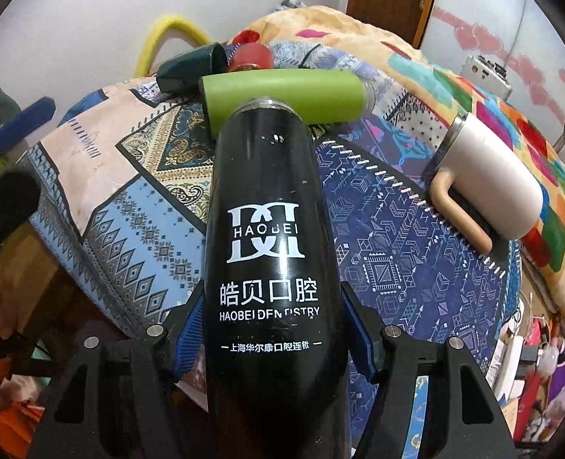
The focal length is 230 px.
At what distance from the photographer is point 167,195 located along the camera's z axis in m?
0.173

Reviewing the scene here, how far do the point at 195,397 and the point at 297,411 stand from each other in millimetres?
89

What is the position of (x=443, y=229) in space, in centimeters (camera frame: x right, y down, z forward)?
(15.3, 0.0, 18.0)

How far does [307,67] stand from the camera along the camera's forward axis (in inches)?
16.36

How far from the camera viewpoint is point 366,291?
5.75 inches

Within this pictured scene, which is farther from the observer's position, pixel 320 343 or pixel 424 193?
pixel 424 193

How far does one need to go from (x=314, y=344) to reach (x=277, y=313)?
0.017 meters

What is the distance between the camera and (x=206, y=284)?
0.089m

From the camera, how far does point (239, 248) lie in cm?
8.3

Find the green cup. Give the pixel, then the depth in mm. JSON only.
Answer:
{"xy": [282, 93], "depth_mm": 180}

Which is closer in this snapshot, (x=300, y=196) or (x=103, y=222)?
(x=300, y=196)

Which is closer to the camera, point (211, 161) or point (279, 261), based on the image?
point (279, 261)

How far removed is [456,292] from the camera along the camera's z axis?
5.91 inches

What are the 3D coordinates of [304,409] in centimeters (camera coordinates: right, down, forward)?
(0.8, 6.0, 6.0)

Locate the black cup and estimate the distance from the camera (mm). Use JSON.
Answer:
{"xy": [265, 224], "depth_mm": 85}

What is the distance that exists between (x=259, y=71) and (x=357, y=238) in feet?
0.566

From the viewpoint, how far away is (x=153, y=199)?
0.170m

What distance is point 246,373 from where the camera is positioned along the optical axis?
66 millimetres

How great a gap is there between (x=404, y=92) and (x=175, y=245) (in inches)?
19.34

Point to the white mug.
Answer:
(491, 176)
